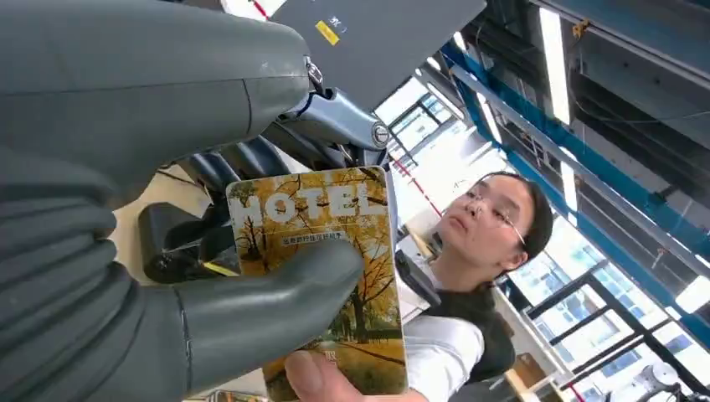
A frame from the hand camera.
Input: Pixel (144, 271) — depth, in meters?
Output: ~0.464 meters
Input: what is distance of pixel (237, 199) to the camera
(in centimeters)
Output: ~13.0 centimeters
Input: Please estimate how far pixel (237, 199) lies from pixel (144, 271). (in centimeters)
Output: ~41.4 centimeters
